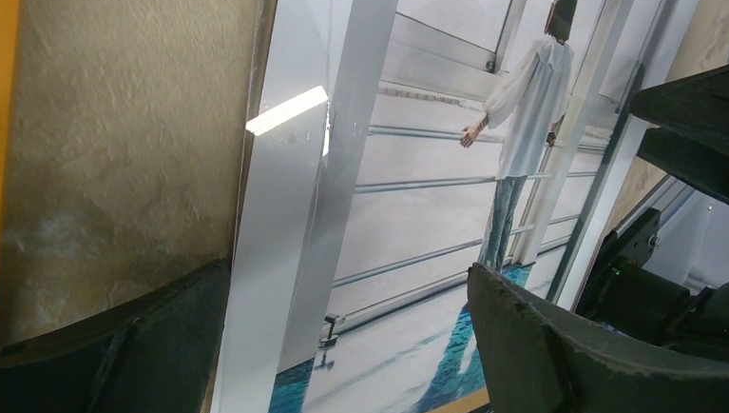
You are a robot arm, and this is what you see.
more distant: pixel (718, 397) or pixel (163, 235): pixel (163, 235)
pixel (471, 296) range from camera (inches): 5
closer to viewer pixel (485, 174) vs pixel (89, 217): pixel (89, 217)
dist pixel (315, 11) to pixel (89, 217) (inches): 4
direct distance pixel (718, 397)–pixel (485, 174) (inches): 7
